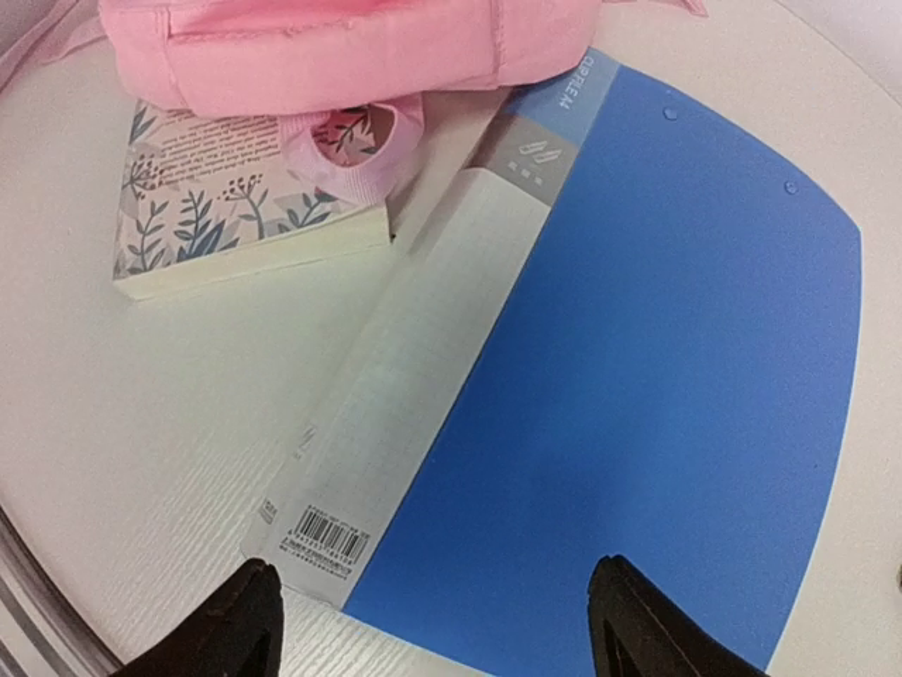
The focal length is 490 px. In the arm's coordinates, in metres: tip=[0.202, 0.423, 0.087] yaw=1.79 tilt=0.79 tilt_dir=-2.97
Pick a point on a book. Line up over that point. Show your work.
Book: pixel (214, 208)
Going straight down, the gripper lands at: (436, 545)
Gap right in the picture ~ -0.099 m
Gap up in the picture ~ 0.136 m
Picture right, in the arm's axes = (cos(yaw), sin(yaw)) = (cos(1.79), sin(1.79)) = (-0.217, 0.976)
Picture up, in the arm's axes = (-sin(yaw), cos(yaw)) = (-0.976, -0.217)
Move = gap right * picture right + gap up * picture up = -0.099 * (-0.217, 0.976) + 0.136 * (-0.976, -0.217) = (-0.111, -0.126) m
New position = tip + move = (0.202, 0.423) + (-0.111, -0.126) = (0.091, 0.297) m
Length of the move = sqrt((-0.111)**2 + (-0.126)**2) = 0.168 m
Already lined up (within 0.02 m)? 0.168 >= 0.02, so no
